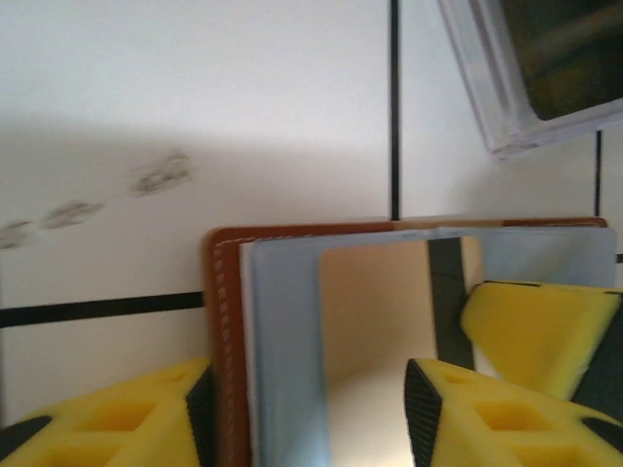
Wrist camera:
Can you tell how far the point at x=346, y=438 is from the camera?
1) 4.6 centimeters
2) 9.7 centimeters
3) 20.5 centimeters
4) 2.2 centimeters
2

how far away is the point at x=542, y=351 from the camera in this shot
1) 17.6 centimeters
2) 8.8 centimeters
2

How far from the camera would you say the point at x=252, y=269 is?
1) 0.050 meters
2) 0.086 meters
2

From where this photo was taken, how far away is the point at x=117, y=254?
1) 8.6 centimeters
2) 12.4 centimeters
1

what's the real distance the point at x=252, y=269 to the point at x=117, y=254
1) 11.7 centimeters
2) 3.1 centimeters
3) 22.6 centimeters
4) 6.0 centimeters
2

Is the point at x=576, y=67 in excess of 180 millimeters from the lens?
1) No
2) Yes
1

